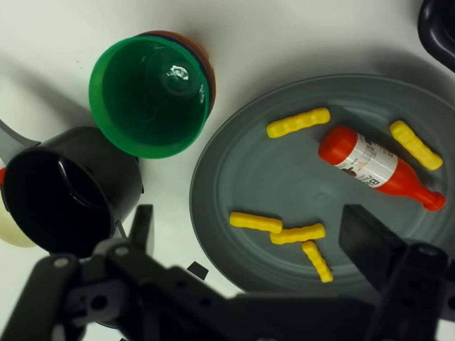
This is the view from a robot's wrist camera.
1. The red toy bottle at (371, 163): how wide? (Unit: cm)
about 3.2 centimeters
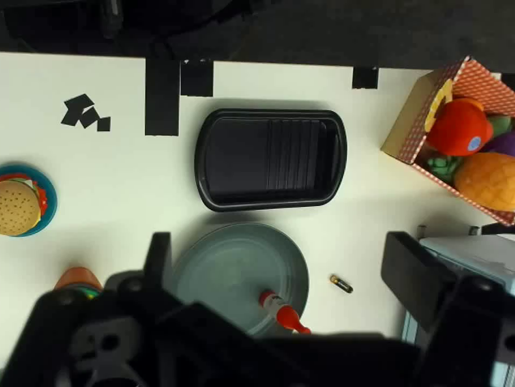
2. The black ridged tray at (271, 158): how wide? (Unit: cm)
about 15.1 centimeters
